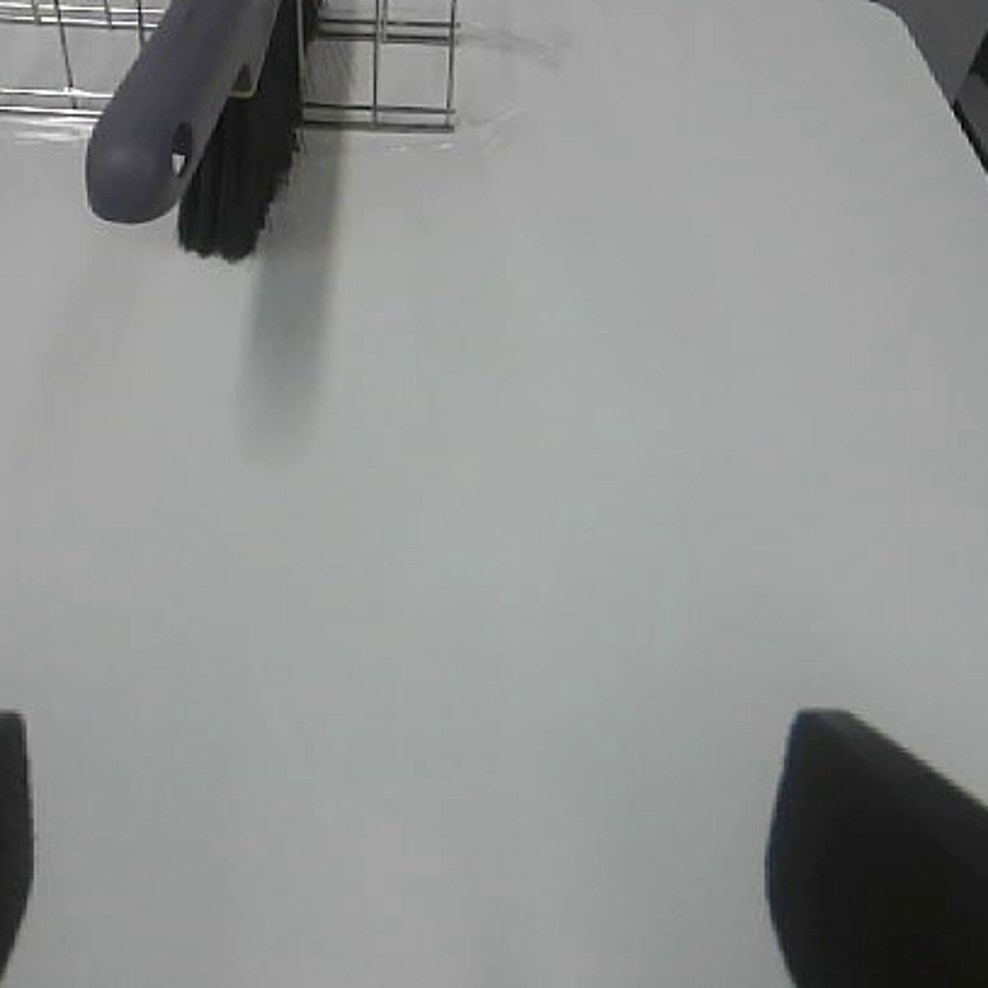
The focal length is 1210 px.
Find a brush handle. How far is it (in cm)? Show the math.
Location: (205, 52)
Endpoints: (145, 49), (225, 99)
Span in the image = sqrt((225 - 145)^2 + (99 - 49)^2) = 94 px
True span ≈ 3.0 cm
Depth = focal length * true span / span in the image = 1210 * 3.0 / 94 = 38.6 cm
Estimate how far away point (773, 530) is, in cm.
44.2
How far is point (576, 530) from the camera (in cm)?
43.8
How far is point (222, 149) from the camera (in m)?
0.504
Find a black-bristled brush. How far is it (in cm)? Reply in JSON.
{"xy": [200, 125], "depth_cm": 38.1}
